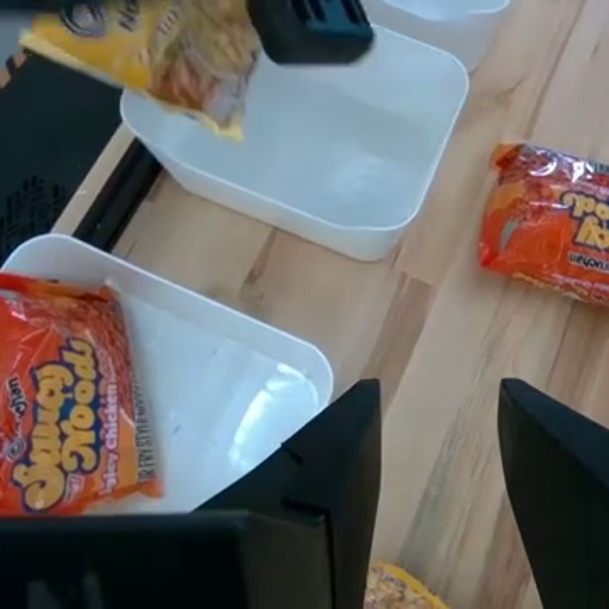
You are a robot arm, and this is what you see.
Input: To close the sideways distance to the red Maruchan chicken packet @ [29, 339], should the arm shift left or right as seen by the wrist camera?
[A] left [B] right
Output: [A] left
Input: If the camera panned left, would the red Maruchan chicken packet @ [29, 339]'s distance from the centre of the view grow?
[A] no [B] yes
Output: [A] no
